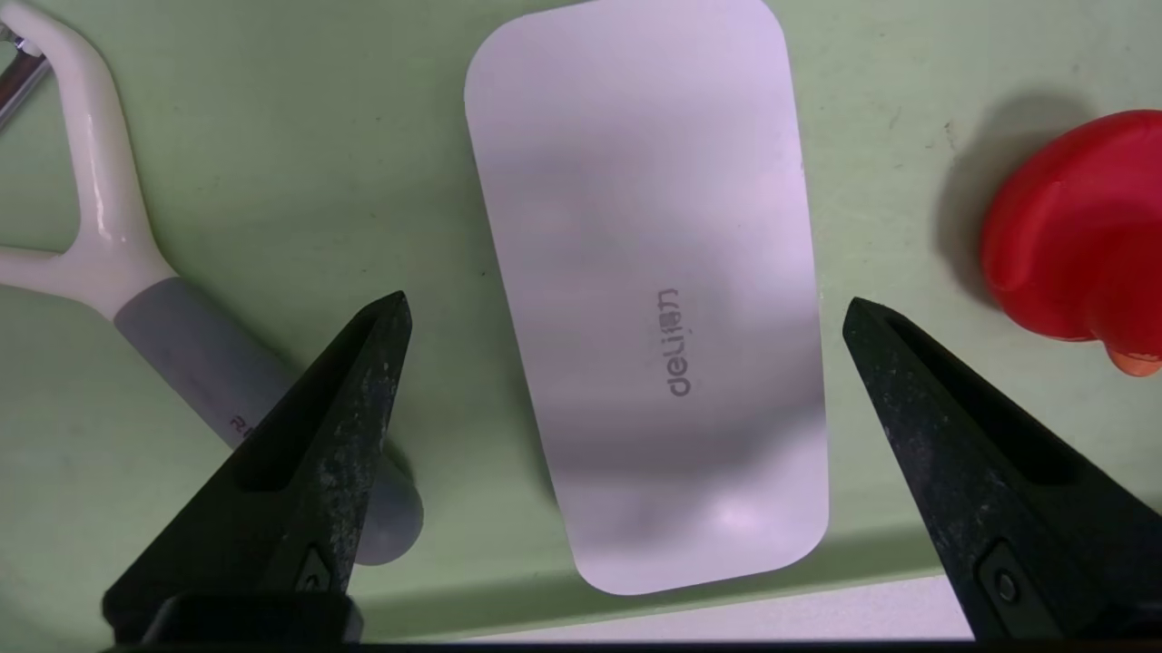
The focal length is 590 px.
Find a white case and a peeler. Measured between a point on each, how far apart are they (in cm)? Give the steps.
White case: at (654, 289), depth ≈ 11.3 cm
Peeler: at (136, 289), depth ≈ 12.8 cm
Difference across the image ≈ 11.3 cm
Depth difference = 12.8 - 11.3 = 1.5 cm
Total distance = √(difference across the image² + depth difference²) = √(11.3² + 1.5²) = 11.4 cm
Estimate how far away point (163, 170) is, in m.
0.134
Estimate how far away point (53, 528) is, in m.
0.160
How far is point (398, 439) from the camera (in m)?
0.155
